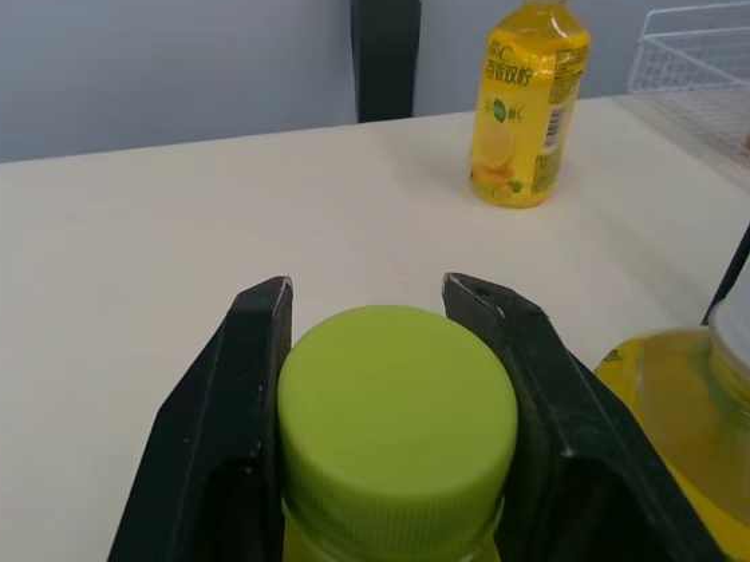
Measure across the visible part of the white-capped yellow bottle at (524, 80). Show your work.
True size ≈ 6.0 cm
Endpoints: (482, 71), (576, 91)
Apparent size = √((576 - 482)² + (91 - 71)²) = 96 px
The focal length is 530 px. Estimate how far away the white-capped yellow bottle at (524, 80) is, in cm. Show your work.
Distance = focal length × true size / apparent size = 530 × 6.0 / 96 = 33.1 cm
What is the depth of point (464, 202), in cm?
38.7
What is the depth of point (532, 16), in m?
0.318
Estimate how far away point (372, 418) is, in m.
0.064
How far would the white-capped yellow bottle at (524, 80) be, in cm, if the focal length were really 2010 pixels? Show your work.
Distance = focal length × true size / apparent size = 2010 × 6.0 / 96 = 125.6 cm
